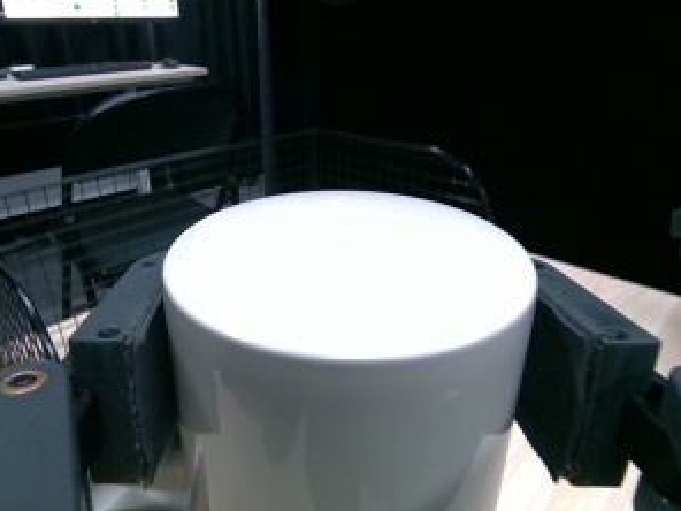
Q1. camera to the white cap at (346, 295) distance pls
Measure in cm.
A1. 7.1 centimetres.

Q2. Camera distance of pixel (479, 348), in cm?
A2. 6.5 centimetres.

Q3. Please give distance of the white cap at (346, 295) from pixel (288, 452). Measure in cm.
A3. 2.2 centimetres.

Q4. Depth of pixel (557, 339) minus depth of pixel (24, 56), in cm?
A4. -164.6 centimetres.

